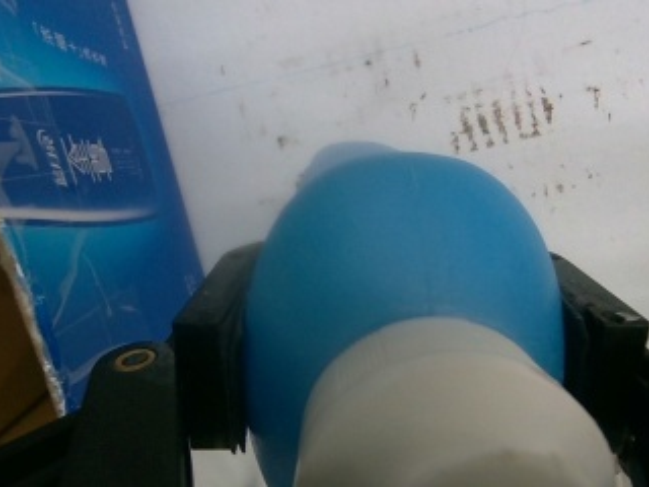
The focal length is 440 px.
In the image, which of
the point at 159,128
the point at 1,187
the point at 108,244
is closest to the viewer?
the point at 1,187

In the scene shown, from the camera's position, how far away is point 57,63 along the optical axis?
0.612 ft

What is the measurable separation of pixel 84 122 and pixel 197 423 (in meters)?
0.168

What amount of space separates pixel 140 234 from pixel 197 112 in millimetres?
103

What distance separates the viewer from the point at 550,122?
0.292m

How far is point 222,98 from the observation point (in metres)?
0.290

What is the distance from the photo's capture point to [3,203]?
140 millimetres

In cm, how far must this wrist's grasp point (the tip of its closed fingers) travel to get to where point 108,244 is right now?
13.6

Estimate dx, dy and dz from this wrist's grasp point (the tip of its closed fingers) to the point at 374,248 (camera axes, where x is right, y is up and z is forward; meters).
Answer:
(-0.006, 0.007, -0.036)

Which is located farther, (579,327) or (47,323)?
(47,323)

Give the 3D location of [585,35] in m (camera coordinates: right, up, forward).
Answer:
(0.172, 0.137, 0.281)

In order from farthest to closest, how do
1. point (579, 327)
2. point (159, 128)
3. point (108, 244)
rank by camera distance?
point (159, 128) → point (108, 244) → point (579, 327)

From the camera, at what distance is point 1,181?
141 millimetres

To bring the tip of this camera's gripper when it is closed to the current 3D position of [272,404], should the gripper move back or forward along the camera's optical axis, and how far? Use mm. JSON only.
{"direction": "back", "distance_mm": 35}

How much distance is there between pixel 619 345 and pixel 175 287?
9.06 inches

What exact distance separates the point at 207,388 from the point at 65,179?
0.447 feet

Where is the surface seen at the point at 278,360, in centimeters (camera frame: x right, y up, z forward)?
(-0.8, -2.1, 7.8)

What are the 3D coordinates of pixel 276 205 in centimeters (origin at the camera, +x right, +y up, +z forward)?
(-3.2, 2.6, 30.4)

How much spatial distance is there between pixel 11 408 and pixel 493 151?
0.327 metres

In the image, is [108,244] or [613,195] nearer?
[108,244]

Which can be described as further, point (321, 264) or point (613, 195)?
point (613, 195)

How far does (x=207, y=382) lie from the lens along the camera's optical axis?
0.076 meters

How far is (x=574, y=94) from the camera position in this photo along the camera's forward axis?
0.947ft

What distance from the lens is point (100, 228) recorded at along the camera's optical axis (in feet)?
0.630

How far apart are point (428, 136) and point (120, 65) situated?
0.191 m

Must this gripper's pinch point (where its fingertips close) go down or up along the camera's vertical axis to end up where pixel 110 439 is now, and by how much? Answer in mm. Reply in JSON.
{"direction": "down", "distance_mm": 17}

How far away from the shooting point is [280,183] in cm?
30.1
